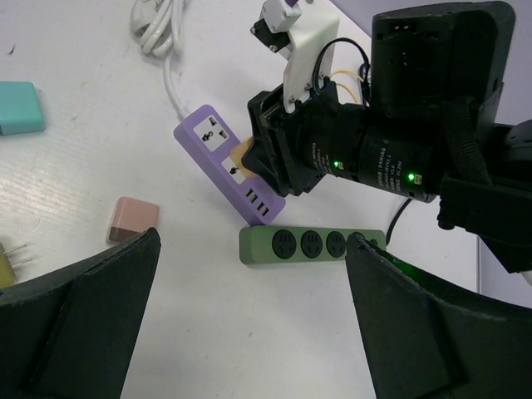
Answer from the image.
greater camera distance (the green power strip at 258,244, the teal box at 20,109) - the green power strip
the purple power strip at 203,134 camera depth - 37.2 cm
